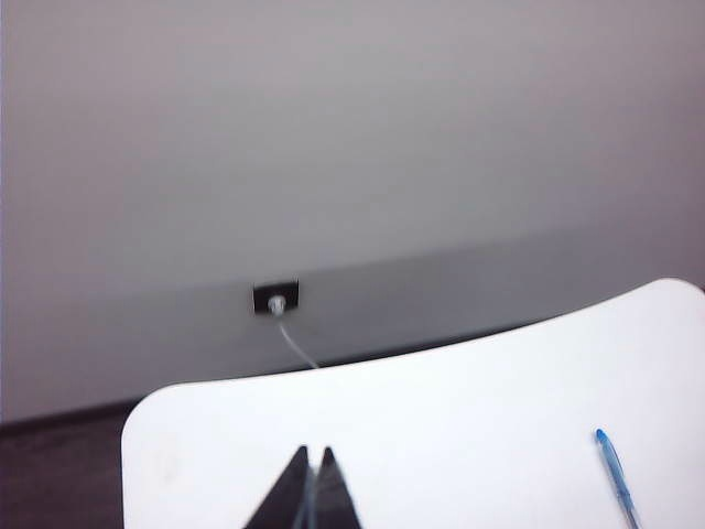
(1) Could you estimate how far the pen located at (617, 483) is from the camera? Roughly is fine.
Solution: 19 in or so.
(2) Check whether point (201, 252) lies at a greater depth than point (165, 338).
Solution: no
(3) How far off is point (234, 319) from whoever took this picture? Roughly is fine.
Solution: 41 in or so.
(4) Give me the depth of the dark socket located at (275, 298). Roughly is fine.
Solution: Roughly 40 in.
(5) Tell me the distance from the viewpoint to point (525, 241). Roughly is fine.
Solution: Estimated at 43 in.
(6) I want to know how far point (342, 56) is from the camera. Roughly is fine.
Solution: Estimated at 27 in.
